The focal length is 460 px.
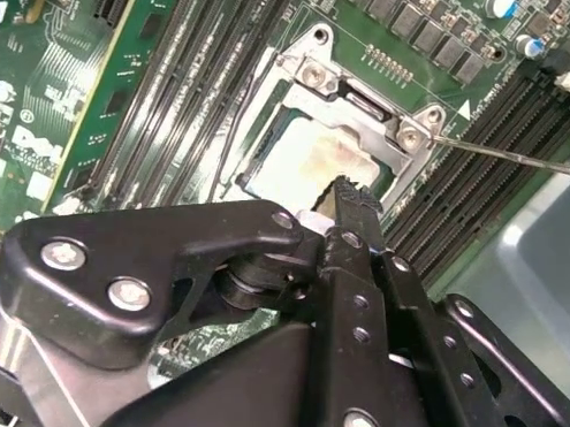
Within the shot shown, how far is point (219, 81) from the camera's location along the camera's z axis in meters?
0.18

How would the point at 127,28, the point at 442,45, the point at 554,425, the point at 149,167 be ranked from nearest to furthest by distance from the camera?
the point at 554,425, the point at 127,28, the point at 442,45, the point at 149,167

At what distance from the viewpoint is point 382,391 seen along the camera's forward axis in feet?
0.23

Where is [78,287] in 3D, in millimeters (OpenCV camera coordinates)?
(-29, 11, 67)

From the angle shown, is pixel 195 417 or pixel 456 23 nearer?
pixel 195 417

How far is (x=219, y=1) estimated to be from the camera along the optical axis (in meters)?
0.17

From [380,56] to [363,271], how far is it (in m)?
0.10

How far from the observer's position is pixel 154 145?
19.1cm

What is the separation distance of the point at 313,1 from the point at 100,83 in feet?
0.26

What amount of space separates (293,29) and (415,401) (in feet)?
0.45

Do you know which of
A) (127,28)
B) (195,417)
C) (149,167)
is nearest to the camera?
(195,417)

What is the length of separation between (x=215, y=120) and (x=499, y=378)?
138 mm

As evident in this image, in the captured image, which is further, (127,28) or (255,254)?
(127,28)

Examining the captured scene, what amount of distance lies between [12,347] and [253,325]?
17.3 cm

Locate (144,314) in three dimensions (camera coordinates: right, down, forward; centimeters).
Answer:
(-2.1, 1.5, 6.8)

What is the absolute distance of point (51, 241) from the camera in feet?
0.24

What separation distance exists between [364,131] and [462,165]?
4.8 cm

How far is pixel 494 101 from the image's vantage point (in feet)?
0.59

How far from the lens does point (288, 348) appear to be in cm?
7.9

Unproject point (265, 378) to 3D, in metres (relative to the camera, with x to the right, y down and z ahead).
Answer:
(-0.003, 0.026, 0.071)

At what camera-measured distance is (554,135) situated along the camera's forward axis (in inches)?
7.29

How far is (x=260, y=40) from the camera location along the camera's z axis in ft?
0.57

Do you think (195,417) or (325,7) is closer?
(195,417)
